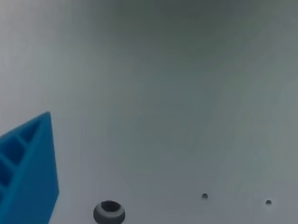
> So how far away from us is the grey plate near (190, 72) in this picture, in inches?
13.9 in
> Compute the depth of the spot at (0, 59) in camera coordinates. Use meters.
0.352 m
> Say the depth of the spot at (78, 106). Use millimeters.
362 mm
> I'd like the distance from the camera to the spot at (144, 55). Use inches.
13.7 in
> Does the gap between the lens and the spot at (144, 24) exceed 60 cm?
Nope
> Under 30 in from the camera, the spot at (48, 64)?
Yep
